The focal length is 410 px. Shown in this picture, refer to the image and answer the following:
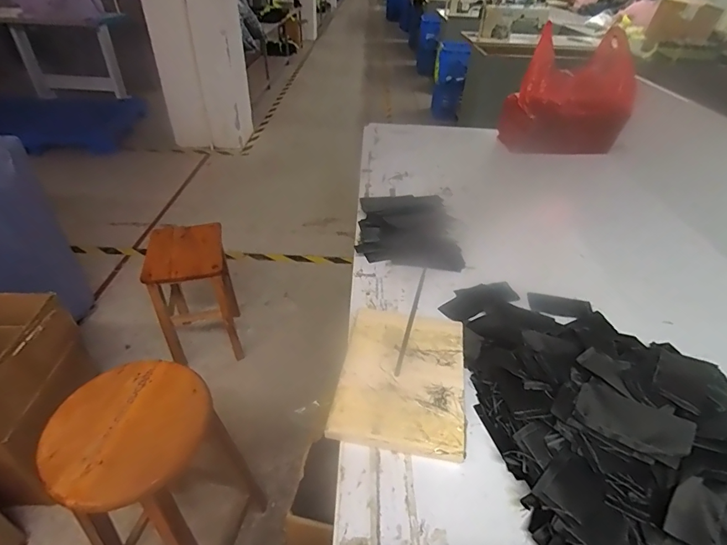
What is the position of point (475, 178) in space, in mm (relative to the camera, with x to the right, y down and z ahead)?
(459, -384, 1673)

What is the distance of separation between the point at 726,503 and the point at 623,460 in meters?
0.092

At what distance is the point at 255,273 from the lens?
2.100 m

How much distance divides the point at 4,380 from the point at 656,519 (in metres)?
1.354

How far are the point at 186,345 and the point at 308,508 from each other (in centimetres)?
85.7

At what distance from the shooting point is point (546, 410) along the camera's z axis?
0.511 metres

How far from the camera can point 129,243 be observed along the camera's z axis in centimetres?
240.7

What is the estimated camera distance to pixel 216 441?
50.11 inches

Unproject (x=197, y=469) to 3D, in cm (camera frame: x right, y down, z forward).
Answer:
(-50.0, 59.3, 122.8)

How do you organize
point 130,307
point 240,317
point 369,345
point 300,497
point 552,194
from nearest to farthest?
1. point 369,345
2. point 300,497
3. point 552,194
4. point 240,317
5. point 130,307

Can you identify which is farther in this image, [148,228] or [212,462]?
[148,228]

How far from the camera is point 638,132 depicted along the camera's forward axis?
136.9 centimetres

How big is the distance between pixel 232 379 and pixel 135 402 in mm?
833

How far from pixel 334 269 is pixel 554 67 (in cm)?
126.9

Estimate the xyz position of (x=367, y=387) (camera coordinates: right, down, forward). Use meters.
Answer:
(0.005, 0.171, 0.606)

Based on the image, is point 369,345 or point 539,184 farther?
point 539,184

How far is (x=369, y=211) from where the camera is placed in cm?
101.8

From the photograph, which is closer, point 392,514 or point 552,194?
point 392,514

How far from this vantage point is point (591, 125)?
145.8 centimetres

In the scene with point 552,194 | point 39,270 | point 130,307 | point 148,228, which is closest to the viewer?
point 39,270

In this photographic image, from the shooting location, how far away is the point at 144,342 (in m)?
1.685

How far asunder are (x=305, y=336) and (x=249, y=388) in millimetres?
314

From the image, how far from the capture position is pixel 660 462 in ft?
1.513
